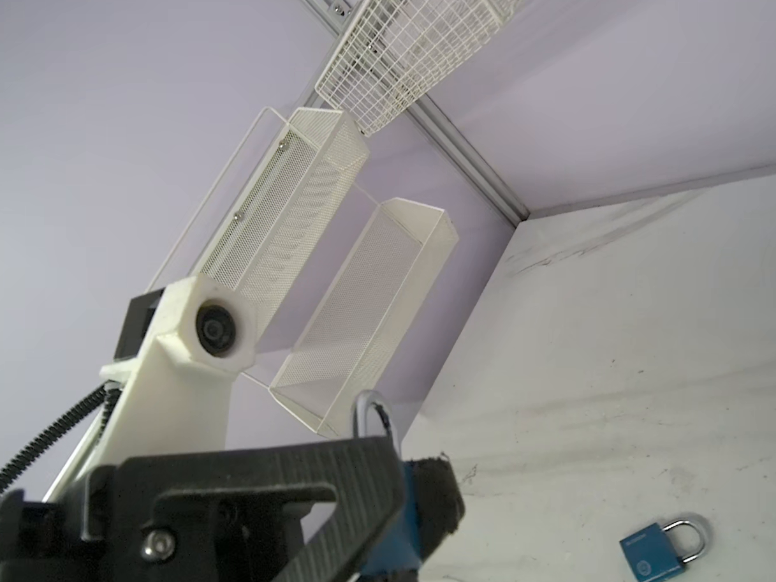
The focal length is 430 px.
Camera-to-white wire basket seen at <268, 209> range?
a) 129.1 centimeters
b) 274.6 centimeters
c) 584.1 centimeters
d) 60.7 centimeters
d) 60.7 centimeters
